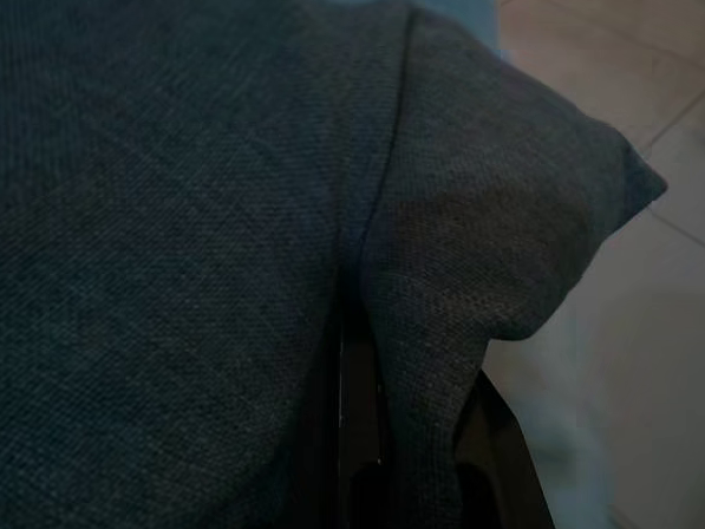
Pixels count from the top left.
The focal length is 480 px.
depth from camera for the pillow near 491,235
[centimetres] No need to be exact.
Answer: About 8cm
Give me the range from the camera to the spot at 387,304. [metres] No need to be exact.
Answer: About 0.08m
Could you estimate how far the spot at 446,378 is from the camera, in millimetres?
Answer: About 67mm
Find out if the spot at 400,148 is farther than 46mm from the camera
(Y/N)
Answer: Y
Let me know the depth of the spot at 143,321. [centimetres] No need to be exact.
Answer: About 7cm
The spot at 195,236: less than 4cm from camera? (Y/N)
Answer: N
